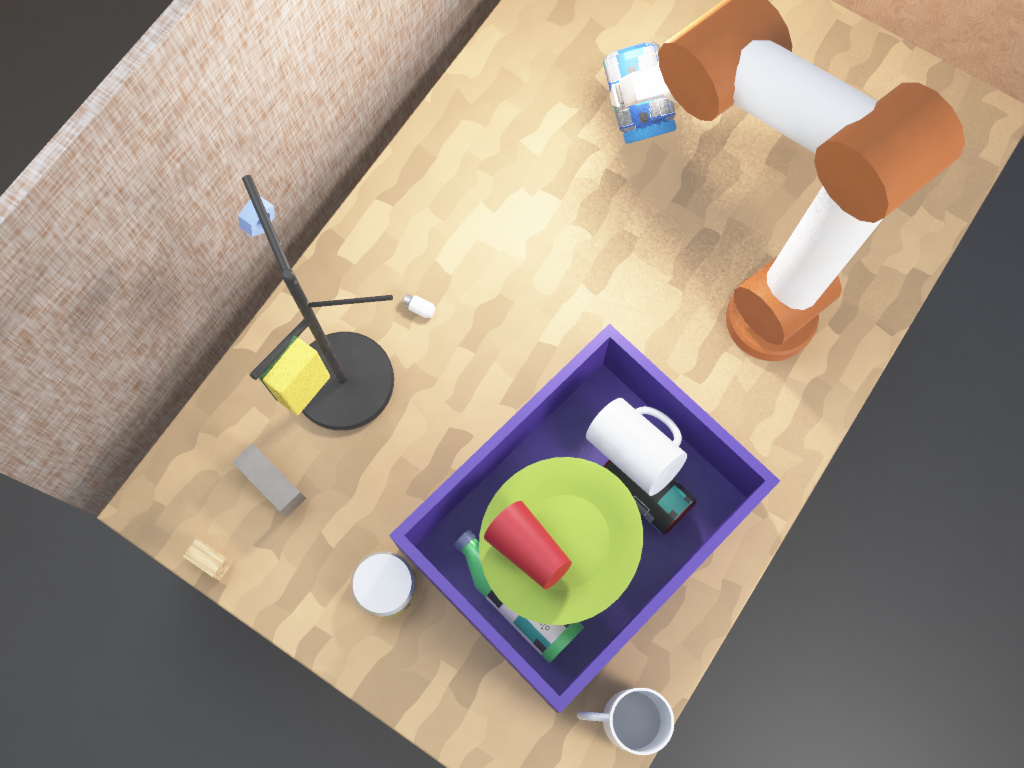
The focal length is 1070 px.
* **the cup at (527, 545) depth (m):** 1.33
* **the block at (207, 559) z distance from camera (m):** 1.41
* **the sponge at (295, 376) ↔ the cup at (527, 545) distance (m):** 0.35
